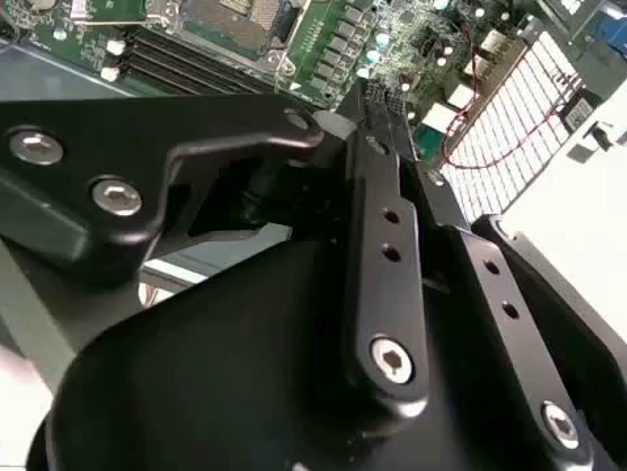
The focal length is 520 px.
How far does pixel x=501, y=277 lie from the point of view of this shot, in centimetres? Roughly 10.2 centimetres from the viewpoint.
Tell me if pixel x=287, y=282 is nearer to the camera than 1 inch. no
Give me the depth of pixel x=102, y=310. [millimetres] That's 74 millimetres.
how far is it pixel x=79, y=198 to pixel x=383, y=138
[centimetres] approx 8.1 centimetres
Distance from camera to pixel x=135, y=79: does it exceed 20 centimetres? yes
